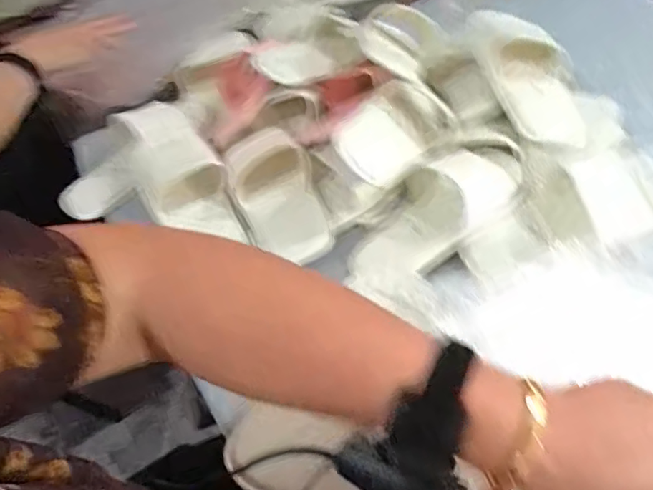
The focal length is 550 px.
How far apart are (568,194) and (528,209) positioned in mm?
47

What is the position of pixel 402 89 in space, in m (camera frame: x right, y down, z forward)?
(0.092, -0.187, 0.659)

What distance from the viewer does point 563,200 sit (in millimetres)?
595

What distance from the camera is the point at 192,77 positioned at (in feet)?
2.751

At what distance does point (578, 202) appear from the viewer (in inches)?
23.26

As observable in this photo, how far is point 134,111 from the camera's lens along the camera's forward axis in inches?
29.23

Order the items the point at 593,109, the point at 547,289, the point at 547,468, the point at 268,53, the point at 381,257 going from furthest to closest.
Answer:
1. the point at 268,53
2. the point at 593,109
3. the point at 381,257
4. the point at 547,289
5. the point at 547,468

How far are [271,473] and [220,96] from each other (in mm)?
583

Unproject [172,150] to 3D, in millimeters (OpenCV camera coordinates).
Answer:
(-190, -117, 686)

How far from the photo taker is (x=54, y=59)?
0.854 m

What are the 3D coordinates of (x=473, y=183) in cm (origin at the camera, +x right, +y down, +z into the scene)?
(16.7, -7.0, 61.5)

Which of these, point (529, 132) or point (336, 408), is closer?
point (336, 408)

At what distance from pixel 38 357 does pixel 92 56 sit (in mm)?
719

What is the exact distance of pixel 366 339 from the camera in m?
0.288

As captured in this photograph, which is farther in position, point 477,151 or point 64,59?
point 64,59

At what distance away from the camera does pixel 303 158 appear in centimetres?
65.1

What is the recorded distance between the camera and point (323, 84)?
735 millimetres

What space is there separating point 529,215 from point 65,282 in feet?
1.584

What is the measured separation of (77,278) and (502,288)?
41.3cm

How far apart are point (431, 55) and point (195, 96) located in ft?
1.170

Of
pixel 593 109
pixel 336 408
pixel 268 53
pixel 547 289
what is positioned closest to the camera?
pixel 336 408

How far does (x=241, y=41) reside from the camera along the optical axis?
34.85 inches

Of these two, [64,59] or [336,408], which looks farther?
[64,59]
